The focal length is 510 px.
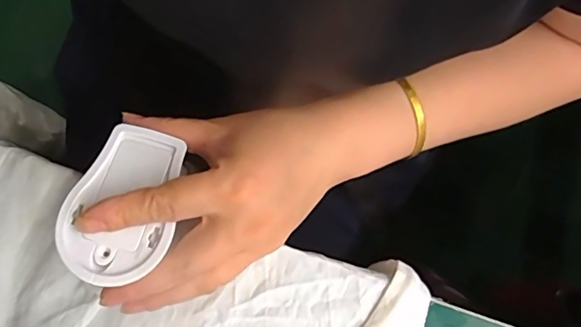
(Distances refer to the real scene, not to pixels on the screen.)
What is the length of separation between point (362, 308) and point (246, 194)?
4.40 inches

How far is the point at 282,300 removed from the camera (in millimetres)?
311

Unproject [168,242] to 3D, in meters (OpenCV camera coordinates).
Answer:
(-0.065, 0.042, 0.266)

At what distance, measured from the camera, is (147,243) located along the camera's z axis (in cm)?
26.7

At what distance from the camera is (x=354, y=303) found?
0.313m

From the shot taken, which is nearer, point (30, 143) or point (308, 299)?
point (308, 299)

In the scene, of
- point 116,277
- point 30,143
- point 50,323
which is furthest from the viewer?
point 30,143

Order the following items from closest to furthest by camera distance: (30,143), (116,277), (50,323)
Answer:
(116,277)
(50,323)
(30,143)

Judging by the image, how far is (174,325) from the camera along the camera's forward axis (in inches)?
12.01

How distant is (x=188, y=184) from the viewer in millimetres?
259

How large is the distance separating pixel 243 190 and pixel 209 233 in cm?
3.2

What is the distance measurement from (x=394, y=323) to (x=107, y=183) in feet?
0.602

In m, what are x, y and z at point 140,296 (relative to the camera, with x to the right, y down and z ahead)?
(-0.081, 0.071, 0.269)

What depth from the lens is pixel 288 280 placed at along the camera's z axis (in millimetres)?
314

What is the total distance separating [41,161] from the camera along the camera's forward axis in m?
0.328

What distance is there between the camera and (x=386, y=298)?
1.022 feet

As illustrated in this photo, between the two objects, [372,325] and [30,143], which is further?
[30,143]

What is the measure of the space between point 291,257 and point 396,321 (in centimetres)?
7.0

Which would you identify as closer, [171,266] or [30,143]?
[171,266]

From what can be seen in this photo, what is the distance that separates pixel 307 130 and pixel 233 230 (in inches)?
2.68

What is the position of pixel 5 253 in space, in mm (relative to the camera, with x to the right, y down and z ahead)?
(-180, 57, 306)

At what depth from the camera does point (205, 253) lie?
267 millimetres

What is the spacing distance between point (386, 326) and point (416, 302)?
0.079ft
